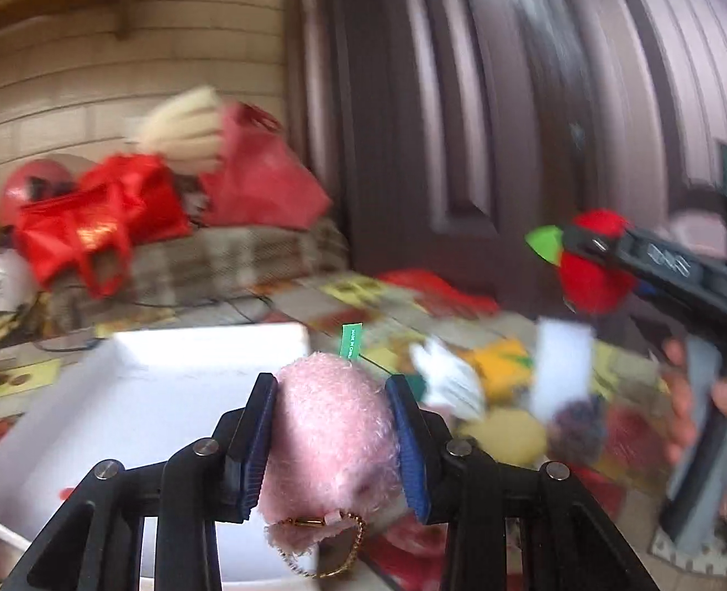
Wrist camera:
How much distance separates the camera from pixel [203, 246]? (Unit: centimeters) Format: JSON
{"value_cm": 68.7}
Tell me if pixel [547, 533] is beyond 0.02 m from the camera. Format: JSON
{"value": true}
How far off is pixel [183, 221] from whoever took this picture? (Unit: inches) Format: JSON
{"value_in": 27.4}
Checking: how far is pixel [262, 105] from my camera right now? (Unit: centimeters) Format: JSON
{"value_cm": 101.4}
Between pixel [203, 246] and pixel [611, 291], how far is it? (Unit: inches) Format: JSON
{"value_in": 28.7}
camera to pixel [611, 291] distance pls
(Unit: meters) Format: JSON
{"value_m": 0.186}
